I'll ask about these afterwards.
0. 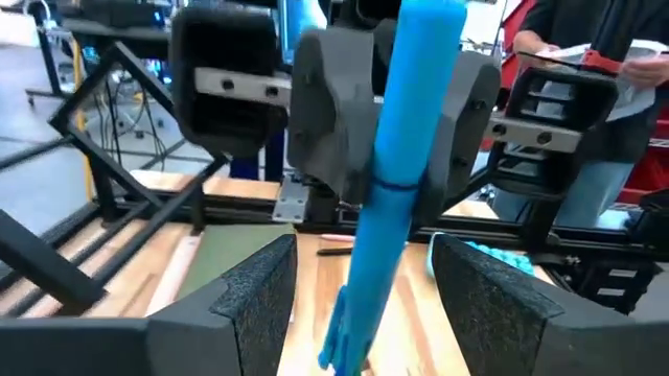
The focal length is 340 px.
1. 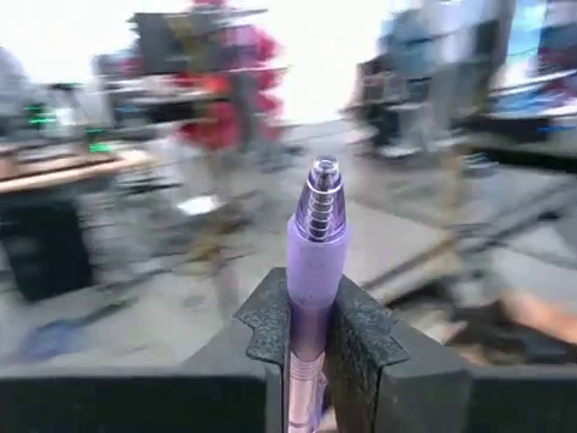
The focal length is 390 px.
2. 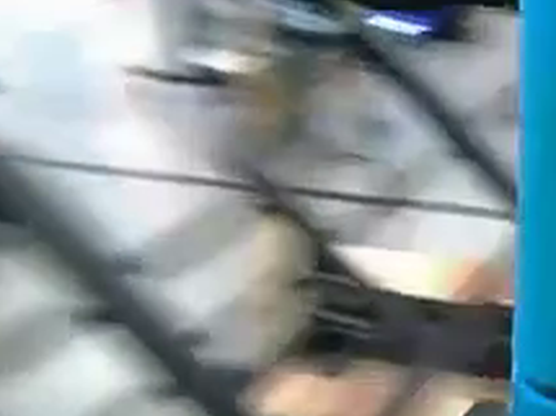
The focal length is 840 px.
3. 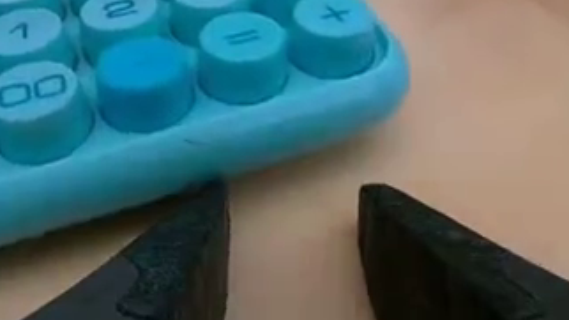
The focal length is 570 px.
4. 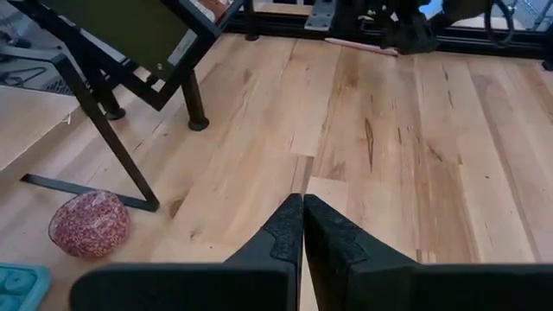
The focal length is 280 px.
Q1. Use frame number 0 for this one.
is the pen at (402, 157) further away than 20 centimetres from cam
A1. No.

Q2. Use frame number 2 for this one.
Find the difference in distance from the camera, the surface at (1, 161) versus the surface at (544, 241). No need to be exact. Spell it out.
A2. Twenty-six centimetres.

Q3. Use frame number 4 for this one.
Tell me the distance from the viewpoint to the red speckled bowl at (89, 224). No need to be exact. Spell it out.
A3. Twenty-five centimetres.

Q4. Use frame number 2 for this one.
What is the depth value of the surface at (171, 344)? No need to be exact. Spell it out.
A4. Thirty-one centimetres.

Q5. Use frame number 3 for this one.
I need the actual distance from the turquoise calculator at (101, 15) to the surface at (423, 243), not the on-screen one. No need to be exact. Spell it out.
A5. Seven centimetres.

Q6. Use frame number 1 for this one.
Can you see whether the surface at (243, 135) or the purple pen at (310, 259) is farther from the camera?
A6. The surface at (243, 135).

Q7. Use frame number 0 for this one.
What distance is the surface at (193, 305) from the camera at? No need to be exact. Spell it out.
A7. Six centimetres.

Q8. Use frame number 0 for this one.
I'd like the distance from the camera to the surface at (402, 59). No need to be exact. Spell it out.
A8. Seven centimetres.

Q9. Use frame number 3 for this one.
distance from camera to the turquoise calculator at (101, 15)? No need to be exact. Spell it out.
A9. Eleven centimetres.

